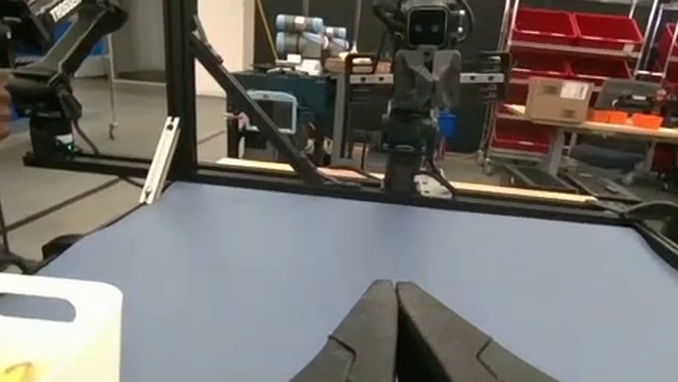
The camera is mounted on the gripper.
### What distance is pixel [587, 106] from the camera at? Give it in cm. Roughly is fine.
284 centimeters

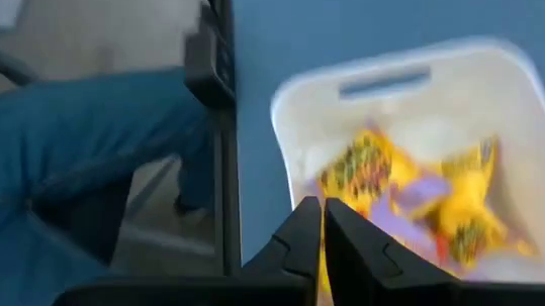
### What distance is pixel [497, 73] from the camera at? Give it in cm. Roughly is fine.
17 centimeters

